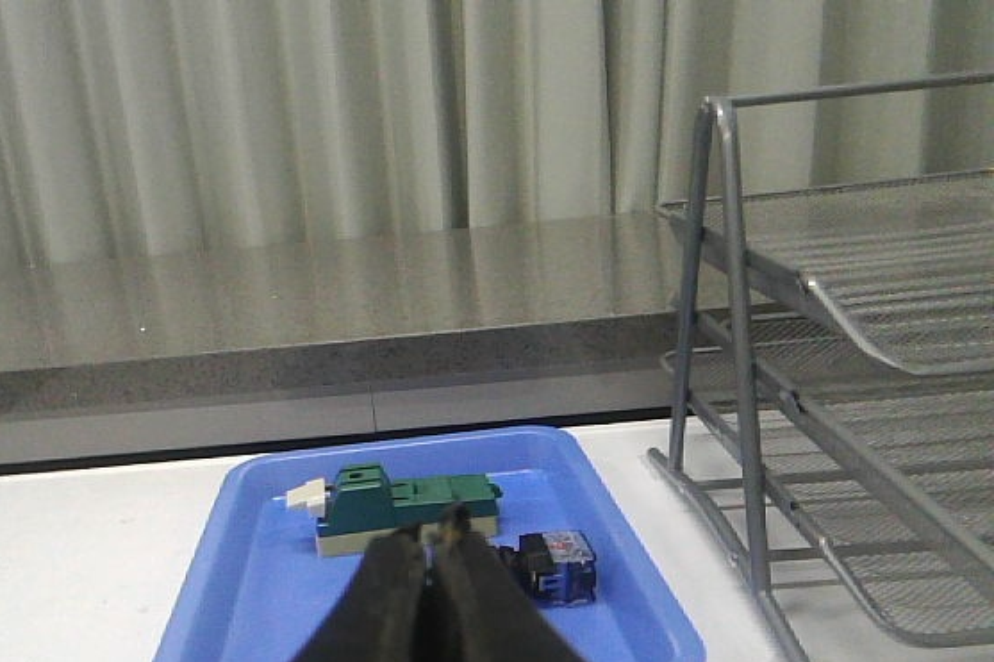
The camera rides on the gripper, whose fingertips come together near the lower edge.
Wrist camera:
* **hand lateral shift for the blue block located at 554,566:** Right: 7.6 centimetres.
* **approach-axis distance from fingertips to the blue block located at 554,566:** 32.0 centimetres.
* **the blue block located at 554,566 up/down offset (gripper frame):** Down: 18.7 centimetres.
